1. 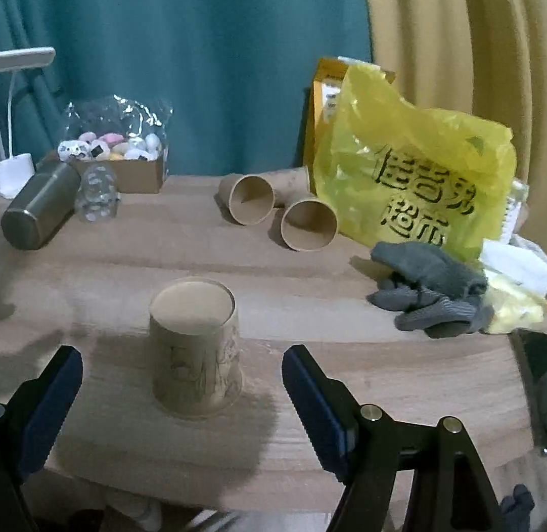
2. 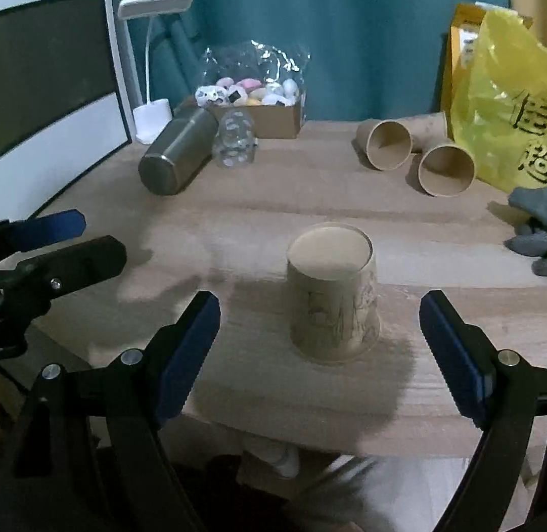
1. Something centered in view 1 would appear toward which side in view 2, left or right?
right
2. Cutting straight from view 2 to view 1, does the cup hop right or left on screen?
left
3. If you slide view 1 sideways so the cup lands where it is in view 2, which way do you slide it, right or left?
right
